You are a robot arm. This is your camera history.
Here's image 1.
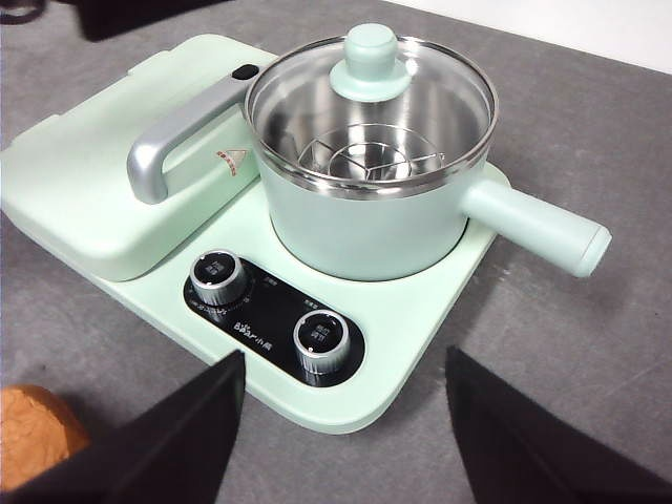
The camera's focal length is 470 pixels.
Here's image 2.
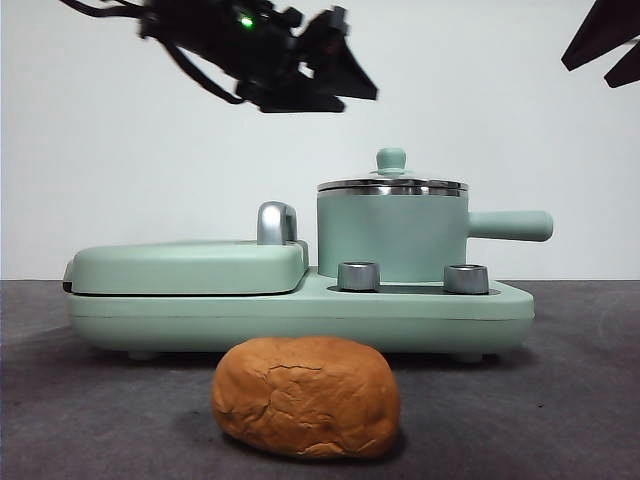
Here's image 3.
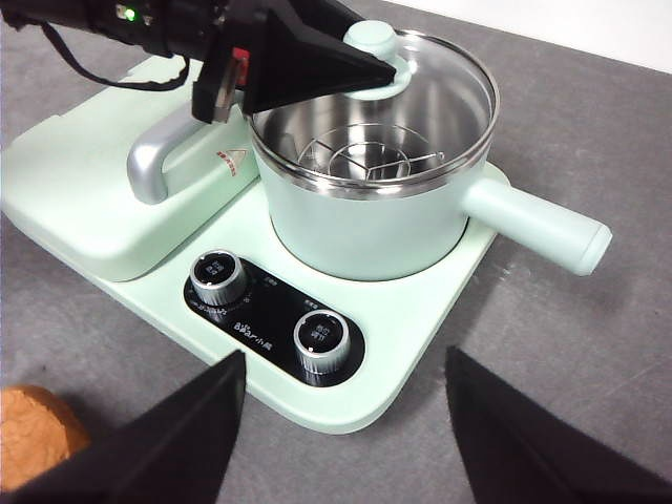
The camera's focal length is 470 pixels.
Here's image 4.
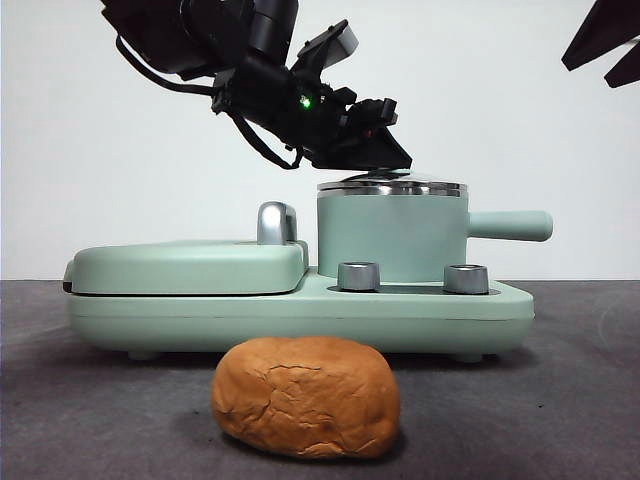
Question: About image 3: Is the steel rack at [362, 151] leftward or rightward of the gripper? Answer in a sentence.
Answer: Pretty sure it's right.

